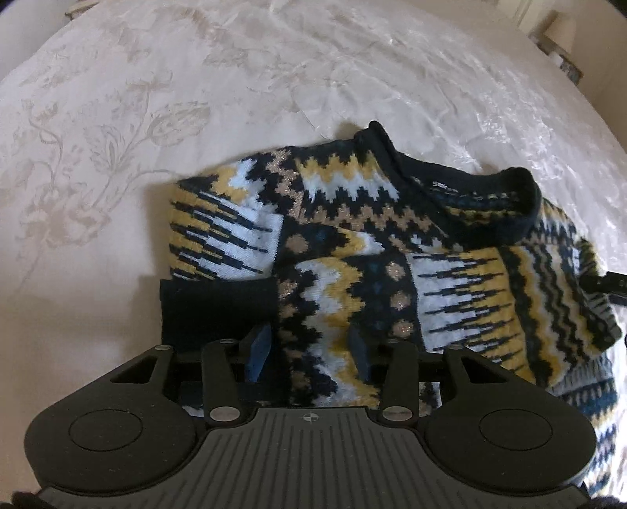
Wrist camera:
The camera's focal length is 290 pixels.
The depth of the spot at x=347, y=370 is 14.1 cm.
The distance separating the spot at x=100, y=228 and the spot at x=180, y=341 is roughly 9.4 cm.
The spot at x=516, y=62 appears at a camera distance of 48.9 cm.
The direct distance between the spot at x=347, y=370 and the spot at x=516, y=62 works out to 87.5 cm.
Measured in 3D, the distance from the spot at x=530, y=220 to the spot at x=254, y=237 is 24.1 cm.
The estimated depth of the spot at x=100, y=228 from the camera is 15.0 cm.
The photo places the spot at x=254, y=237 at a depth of 16.1 cm.
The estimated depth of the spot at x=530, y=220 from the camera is 21.0 cm.
